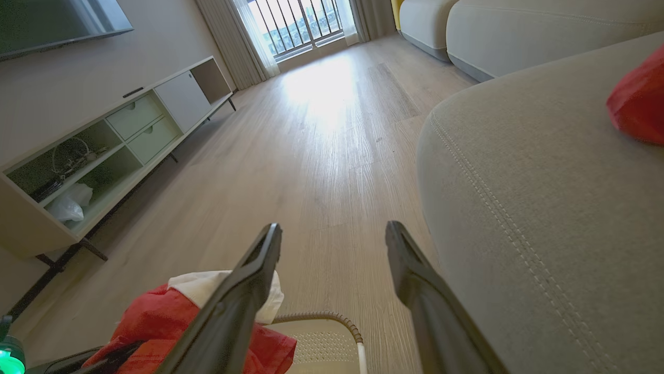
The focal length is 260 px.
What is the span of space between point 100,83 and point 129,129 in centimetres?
56.1

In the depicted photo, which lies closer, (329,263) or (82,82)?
(329,263)

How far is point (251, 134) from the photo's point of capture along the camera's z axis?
1.764 metres

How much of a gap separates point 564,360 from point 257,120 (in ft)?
6.788

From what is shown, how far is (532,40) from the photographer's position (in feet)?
2.293

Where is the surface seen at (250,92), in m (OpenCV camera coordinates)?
(-0.944, -1.089, 2.979)

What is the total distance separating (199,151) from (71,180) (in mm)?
848

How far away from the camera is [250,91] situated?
3.034 m

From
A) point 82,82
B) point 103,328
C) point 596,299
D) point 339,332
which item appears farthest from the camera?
point 82,82

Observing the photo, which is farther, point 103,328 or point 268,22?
point 268,22

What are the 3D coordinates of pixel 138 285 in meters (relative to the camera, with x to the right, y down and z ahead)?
(-0.675, 0.345, 0.884)

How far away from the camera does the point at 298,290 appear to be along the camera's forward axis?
0.643m

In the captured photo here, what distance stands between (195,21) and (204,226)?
2706mm

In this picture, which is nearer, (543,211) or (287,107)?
(543,211)

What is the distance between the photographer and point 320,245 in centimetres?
73.8

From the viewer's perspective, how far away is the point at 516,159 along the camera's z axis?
0.822 feet

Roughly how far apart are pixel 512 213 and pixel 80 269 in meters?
1.616

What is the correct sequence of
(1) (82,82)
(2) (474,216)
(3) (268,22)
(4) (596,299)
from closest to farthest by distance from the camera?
(4) (596,299) → (2) (474,216) → (1) (82,82) → (3) (268,22)

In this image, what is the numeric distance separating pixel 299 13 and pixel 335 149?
2.740 m

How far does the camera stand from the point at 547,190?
210 mm

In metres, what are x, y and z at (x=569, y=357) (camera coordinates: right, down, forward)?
(0.146, 0.105, 0.152)

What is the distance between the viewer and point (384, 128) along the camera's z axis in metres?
1.162

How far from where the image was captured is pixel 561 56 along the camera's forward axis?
61.3 cm
